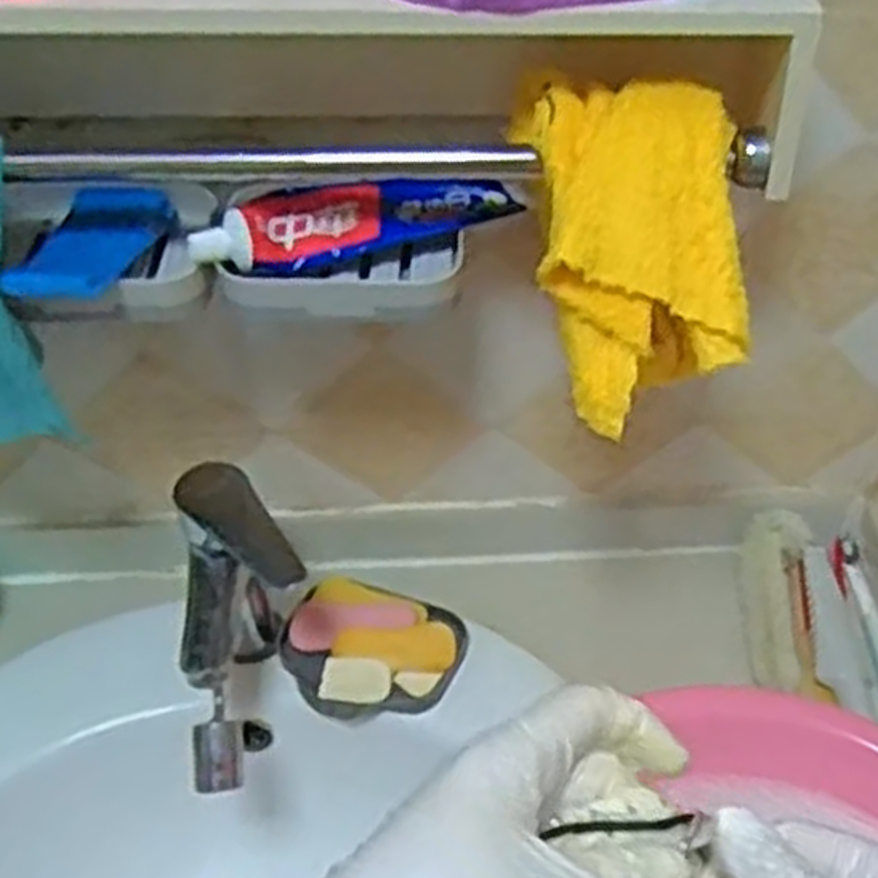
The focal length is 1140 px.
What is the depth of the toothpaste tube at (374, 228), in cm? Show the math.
Endpoints: (186, 245), (525, 202)
Real size ≈ 18.3 cm
Apparent size = √((525 - 186)² + (245 - 202)²) = 342 px
Depth = focal length · real size / apparent size = 1140 · 18.3 / 342 = 61.0 cm
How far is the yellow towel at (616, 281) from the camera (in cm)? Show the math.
Endpoints: (593, 87), (618, 441)
Real size ≈ 17.4 cm
Apparent size = √((618 - 593)² + (441 - 87)²) = 355 px
Depth = focal length · real size / apparent size = 1140 · 17.4 / 355 = 55.9 cm
